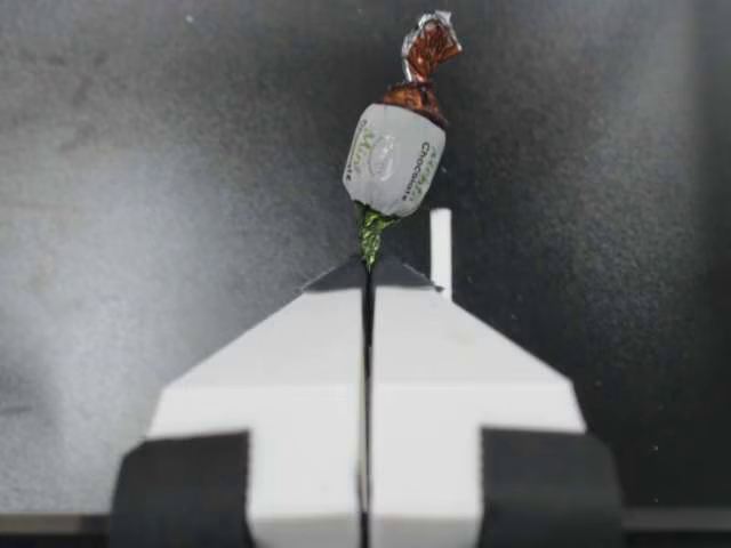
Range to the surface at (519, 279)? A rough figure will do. 14 in
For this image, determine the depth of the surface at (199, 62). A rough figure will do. 15 in
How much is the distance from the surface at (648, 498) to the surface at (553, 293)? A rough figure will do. 4 in
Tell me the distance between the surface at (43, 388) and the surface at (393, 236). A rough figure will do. 7 in
